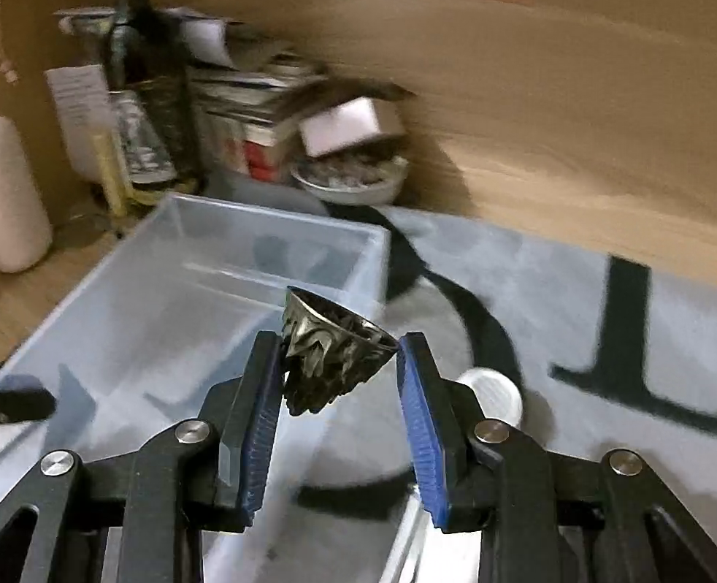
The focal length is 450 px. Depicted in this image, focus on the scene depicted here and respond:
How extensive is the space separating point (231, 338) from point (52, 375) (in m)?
0.127

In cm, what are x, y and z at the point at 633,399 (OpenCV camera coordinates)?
(18.4, 7.8, 25.7)

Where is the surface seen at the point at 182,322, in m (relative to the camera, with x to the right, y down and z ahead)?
(-0.129, 0.025, 0.316)

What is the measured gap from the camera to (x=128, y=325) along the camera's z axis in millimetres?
284

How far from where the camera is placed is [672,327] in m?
0.291

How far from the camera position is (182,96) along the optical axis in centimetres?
32.9

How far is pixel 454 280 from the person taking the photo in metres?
0.347

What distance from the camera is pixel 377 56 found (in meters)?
0.392

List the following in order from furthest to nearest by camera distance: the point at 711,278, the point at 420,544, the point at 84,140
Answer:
the point at 84,140, the point at 711,278, the point at 420,544

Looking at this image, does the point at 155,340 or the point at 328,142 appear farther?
the point at 328,142

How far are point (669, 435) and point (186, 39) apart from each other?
1.563 ft

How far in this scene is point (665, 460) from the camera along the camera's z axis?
0.723ft

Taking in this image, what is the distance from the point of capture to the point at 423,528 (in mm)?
195

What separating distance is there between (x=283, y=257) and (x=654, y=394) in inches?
10.95

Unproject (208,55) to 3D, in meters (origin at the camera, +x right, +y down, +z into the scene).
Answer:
(-0.129, -0.201, 0.335)

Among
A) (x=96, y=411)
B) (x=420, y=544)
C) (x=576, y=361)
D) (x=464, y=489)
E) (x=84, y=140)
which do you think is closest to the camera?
(x=464, y=489)

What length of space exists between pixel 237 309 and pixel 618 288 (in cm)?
30.3

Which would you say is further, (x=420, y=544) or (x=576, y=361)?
(x=576, y=361)

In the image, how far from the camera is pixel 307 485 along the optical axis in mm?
230

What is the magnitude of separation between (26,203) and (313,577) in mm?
409

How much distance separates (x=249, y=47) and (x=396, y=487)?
418 millimetres

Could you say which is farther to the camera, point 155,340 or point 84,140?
point 84,140

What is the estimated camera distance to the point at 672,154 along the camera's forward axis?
1.041 ft
